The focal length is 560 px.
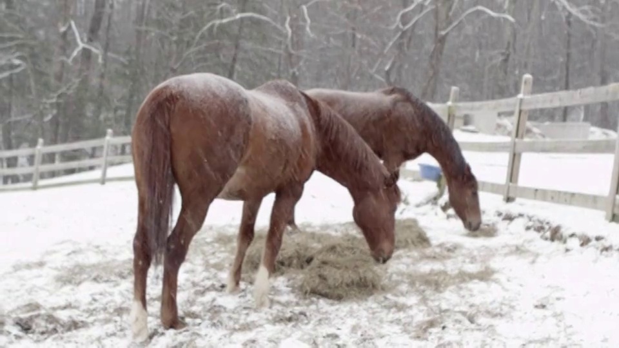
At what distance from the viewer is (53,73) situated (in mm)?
19266

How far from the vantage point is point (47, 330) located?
324 centimetres

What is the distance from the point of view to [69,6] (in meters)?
18.5

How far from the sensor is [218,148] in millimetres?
3158

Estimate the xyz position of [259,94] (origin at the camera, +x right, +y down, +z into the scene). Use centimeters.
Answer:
(-36, -58, 405)

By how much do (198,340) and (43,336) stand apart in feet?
2.96

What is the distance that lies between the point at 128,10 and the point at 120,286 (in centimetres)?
2352

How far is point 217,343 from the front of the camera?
304cm

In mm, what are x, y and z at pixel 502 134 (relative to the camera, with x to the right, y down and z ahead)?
(6503, -1335, 18719)

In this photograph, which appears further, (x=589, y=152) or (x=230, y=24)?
(x=230, y=24)

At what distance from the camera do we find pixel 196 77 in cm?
329

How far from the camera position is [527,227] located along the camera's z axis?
5.60 metres

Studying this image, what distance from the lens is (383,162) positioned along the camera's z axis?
20.3 feet

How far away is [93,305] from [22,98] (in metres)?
19.1

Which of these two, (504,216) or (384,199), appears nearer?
(384,199)

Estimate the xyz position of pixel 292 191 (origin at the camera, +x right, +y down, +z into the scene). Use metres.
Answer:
(-0.12, 0.12, 4.00)

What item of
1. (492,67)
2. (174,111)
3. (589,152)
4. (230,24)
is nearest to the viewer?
(174,111)

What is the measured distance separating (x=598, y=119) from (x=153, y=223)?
1331 inches

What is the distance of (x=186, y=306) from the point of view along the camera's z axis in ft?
12.1

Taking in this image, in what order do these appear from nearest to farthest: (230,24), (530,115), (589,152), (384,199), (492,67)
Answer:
(384,199) < (589,152) < (230,24) < (492,67) < (530,115)

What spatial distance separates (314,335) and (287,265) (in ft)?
5.01

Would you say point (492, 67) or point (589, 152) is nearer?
point (589, 152)

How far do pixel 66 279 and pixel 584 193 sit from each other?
4.63 m
